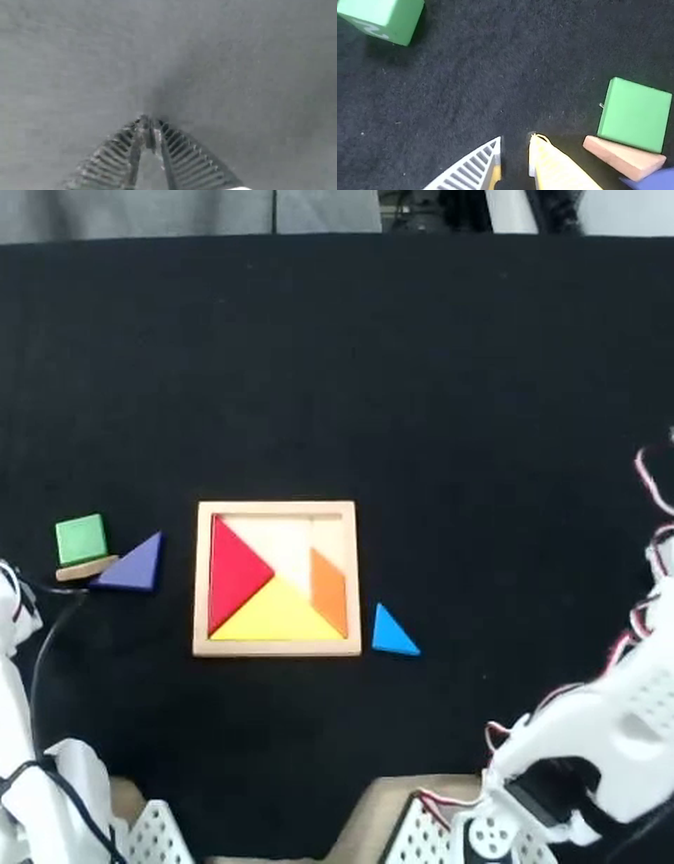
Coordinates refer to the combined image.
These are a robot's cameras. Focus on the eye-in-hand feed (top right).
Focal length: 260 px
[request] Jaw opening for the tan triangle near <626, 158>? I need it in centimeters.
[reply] 1.4 centimetres.
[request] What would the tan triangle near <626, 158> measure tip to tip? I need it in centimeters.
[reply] 3.5 centimetres.
